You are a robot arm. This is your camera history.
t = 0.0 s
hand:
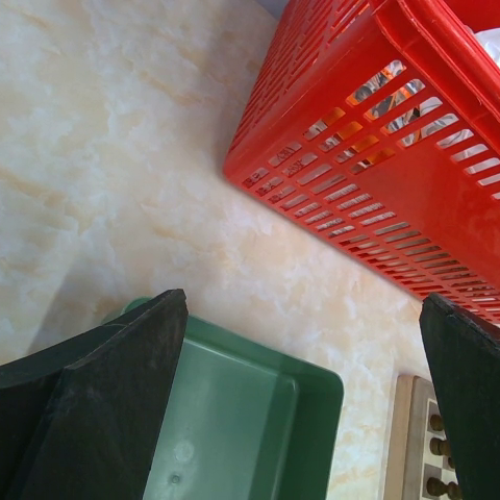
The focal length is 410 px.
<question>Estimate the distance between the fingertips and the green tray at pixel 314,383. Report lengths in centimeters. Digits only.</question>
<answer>21.6</answer>
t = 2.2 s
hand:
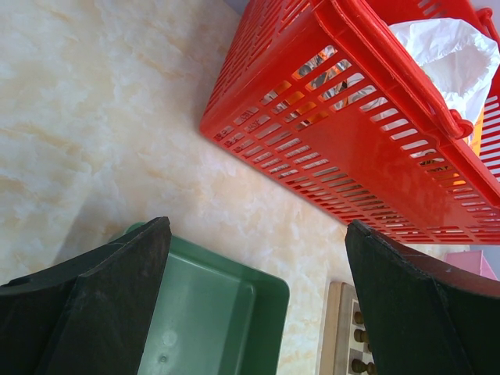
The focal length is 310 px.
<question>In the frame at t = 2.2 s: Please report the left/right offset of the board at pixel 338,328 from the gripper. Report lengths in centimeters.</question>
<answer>11.2 to the right</answer>
